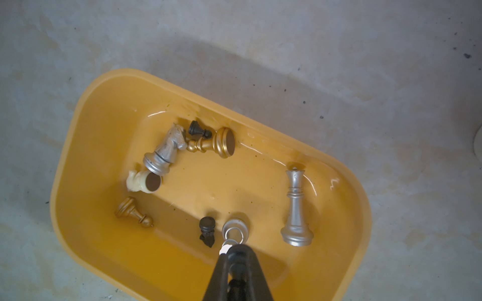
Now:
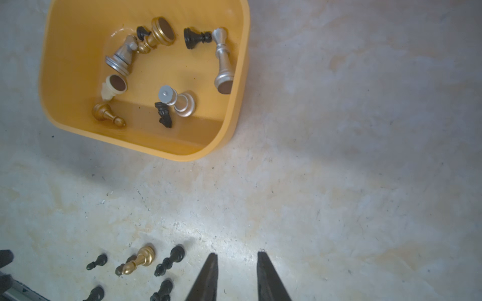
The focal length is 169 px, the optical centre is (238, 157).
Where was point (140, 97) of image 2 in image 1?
[178, 198]
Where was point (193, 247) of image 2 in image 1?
out of view
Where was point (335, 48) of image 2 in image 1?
[417, 222]
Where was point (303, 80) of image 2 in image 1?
[374, 243]
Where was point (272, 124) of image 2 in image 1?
hidden
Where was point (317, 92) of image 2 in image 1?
[386, 260]
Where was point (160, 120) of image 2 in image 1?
[201, 237]
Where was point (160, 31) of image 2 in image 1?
[224, 147]
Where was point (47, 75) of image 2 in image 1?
[66, 185]
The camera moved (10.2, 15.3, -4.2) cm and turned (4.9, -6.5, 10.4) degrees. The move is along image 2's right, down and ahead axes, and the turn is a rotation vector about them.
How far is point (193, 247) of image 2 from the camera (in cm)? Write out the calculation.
Same point in image 1: out of view, so can't triangulate
Estimated depth ≈ 23.0 cm
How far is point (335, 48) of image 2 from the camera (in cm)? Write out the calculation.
Same point in image 1: (417, 222)
Lens distortion: small, but non-square pixels can throw off triangulation
Estimated depth ≈ 18.7 cm
